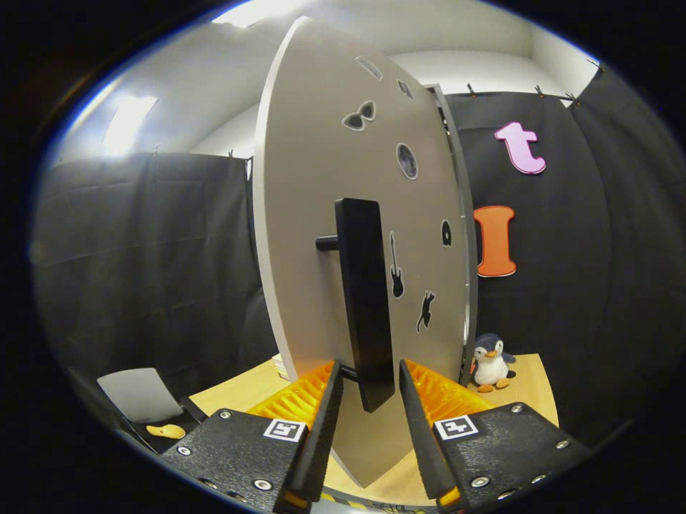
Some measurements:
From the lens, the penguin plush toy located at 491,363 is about 51.9 centimeters away.
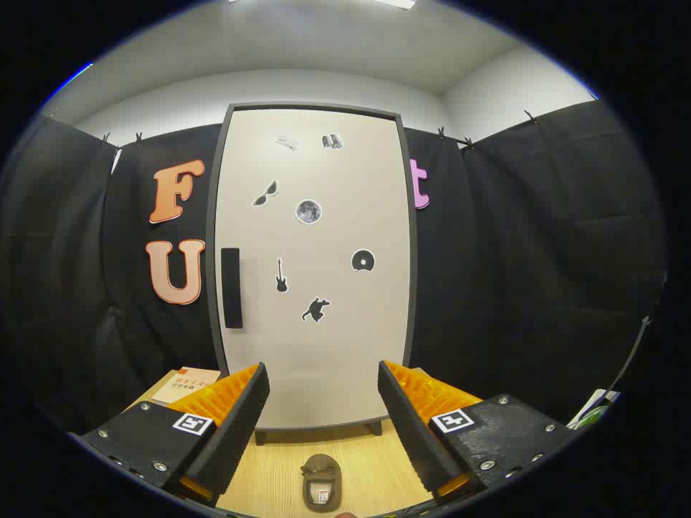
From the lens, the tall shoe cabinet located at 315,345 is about 39.0 centimeters away.
